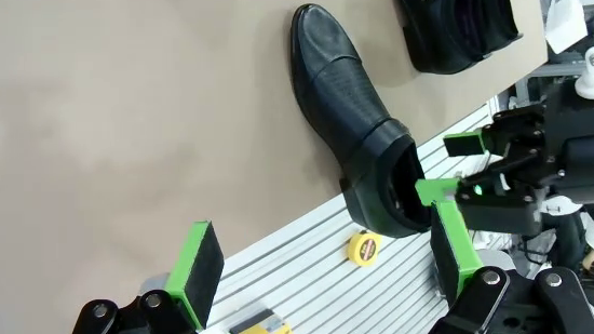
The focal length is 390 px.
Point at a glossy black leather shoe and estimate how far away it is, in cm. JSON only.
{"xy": [374, 147], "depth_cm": 37.4}
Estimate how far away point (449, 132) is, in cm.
81.8
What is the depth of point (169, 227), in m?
0.327
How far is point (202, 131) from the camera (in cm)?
34.7
